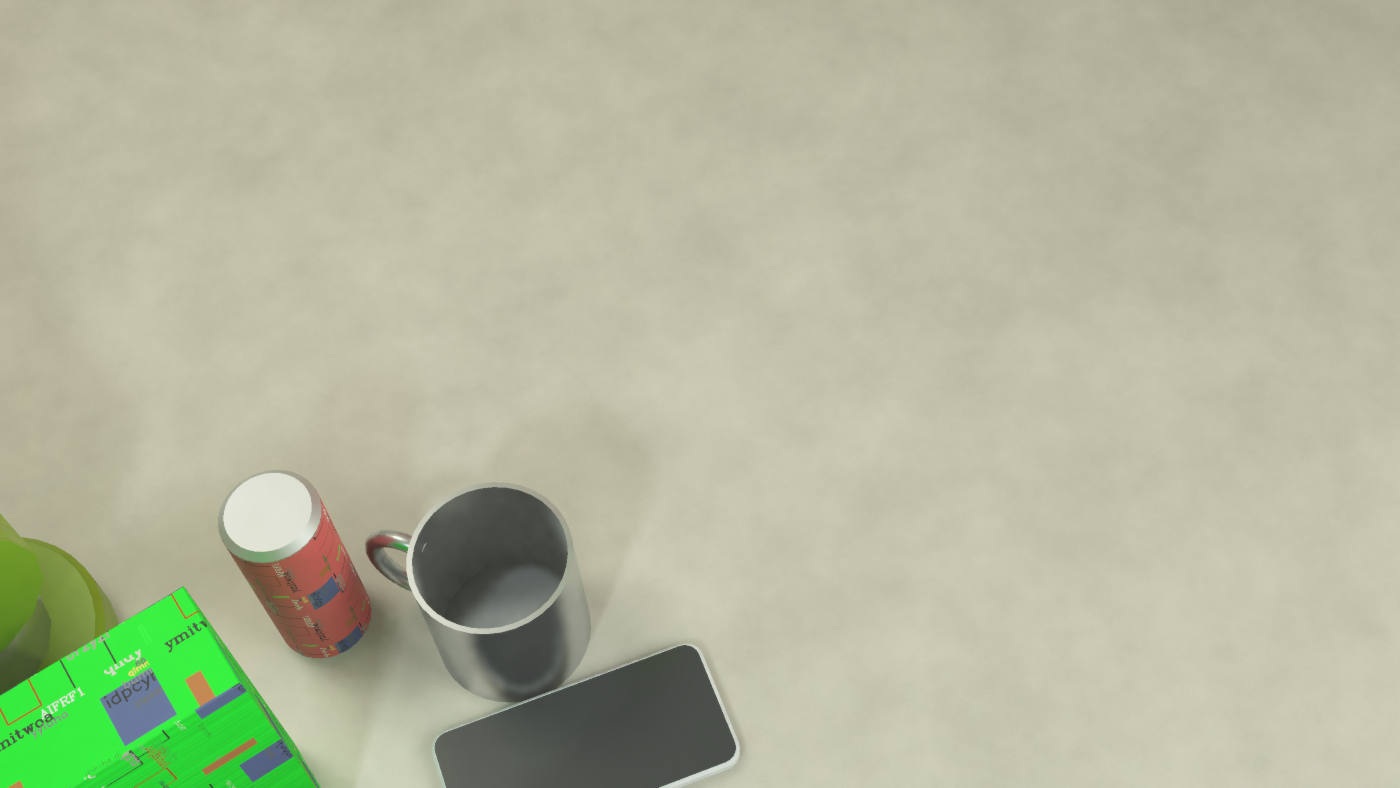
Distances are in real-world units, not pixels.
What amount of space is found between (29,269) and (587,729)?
49.7cm

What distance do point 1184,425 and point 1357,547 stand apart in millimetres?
120

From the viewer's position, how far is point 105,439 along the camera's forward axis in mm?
1065

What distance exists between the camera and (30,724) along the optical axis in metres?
0.75

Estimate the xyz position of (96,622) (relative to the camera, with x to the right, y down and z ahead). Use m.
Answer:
(-0.335, 0.127, 0.964)

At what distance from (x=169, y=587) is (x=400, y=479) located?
0.480 feet

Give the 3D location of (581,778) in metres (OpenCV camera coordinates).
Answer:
(-0.064, 0.207, 0.933)

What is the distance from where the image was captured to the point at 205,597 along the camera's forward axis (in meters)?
1.01

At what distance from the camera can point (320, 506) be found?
88.7cm

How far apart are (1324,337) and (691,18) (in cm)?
47.9

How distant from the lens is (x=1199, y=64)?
1.18 meters

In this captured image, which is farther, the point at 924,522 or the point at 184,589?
the point at 924,522

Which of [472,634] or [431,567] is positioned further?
[431,567]

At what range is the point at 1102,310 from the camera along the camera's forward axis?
108.4 centimetres

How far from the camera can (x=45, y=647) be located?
0.95 m

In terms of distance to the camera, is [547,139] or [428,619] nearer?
[428,619]

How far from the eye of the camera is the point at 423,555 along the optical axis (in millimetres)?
930
